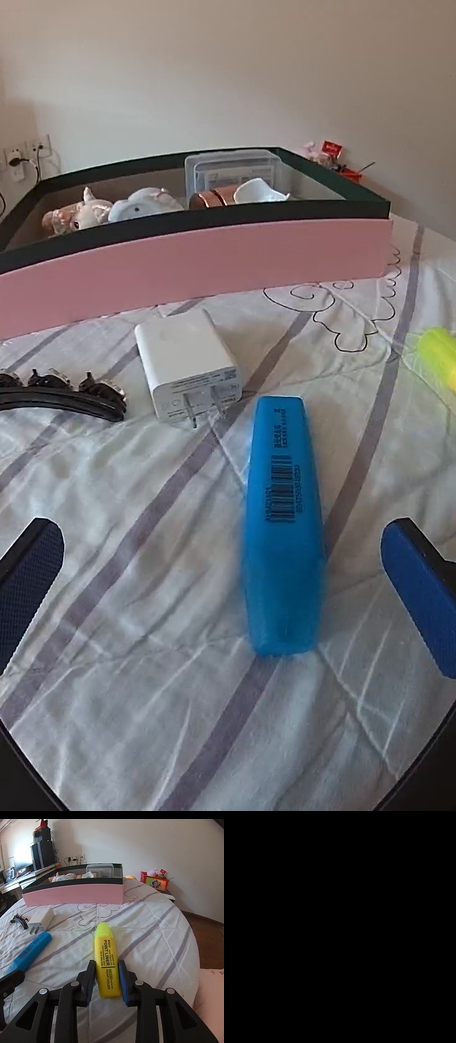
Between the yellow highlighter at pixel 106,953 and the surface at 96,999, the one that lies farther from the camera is the yellow highlighter at pixel 106,953.
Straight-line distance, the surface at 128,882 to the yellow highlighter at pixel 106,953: 30 centimetres.
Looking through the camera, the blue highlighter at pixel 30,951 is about 12 centimetres away.
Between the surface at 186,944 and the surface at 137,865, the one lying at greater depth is the surface at 137,865.
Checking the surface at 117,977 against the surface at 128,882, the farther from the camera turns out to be the surface at 128,882.
